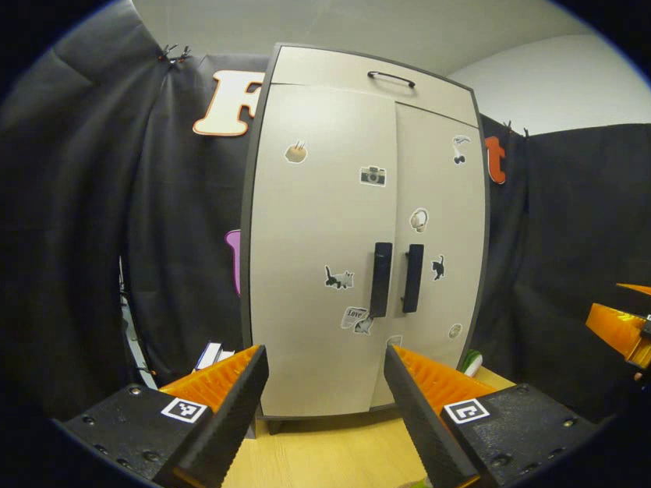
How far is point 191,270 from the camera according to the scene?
0.684m

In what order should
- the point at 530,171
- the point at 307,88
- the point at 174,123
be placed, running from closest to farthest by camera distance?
the point at 307,88, the point at 174,123, the point at 530,171

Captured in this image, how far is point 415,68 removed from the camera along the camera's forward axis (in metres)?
0.423

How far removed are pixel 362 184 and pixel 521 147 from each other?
3.617 ft

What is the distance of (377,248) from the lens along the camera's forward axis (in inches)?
15.83

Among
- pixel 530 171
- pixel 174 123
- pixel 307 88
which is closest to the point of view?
pixel 307 88

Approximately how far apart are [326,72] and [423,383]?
558 millimetres

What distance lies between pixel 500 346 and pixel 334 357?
106.3 centimetres

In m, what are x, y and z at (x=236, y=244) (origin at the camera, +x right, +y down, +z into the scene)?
(-0.265, 0.002, 0.710)

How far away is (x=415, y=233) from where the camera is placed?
437mm

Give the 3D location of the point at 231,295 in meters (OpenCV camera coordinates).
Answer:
(-0.296, 0.182, 0.727)

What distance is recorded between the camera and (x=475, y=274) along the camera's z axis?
475 millimetres

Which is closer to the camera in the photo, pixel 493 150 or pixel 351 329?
pixel 351 329

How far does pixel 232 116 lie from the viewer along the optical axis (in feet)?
2.106

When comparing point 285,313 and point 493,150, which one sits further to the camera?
point 493,150

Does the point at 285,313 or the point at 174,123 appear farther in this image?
the point at 174,123

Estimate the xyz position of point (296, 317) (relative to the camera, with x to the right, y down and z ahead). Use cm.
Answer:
(-4.8, 13.9, 39.7)

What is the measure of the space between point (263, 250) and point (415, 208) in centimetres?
28.1

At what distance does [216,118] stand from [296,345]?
74.0cm

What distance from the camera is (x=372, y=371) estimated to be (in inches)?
17.40

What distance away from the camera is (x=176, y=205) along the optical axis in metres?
0.648

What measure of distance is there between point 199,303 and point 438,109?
895mm

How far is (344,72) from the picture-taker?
399 mm
